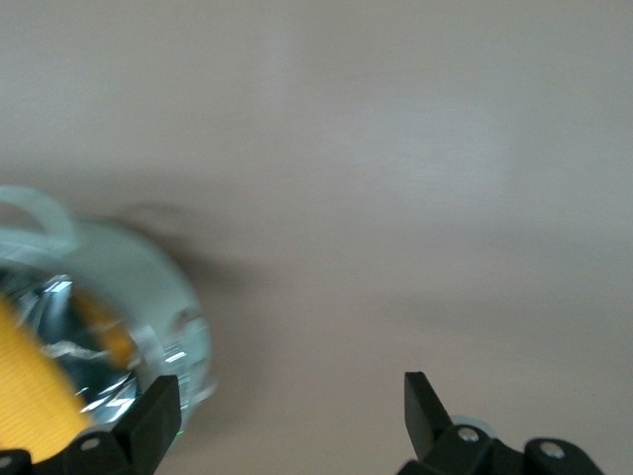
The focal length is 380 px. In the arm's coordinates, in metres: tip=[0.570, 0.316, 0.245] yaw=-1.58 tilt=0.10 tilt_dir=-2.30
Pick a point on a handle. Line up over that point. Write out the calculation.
Handle: pixel (57, 237)
Spot straight below the gripper: (287, 252)
Offset right in the picture ~ -0.166 m
Offset up in the picture ~ 0.041 m
Picture right, in the arm's axes = (cos(yaw), sin(yaw)) = (cos(-1.58), sin(-1.58)) = (-0.009, -1.000)
Picture up, in the arm's axes = (-sin(yaw), cos(yaw)) = (1.000, -0.009)
Move = offset right * picture right + offset up * picture up = -0.166 * (-0.009, -1.000) + 0.041 * (1.000, -0.009) = (0.042, 0.166) m
Goal = tip + move = (0.570, 0.316) + (0.042, 0.166) = (0.612, 0.482) m
Length of the move = sqrt(0.042**2 + 0.166**2) = 0.171 m
Lined up before the move (within 0.02 m)? 0.171 >= 0.02, so no
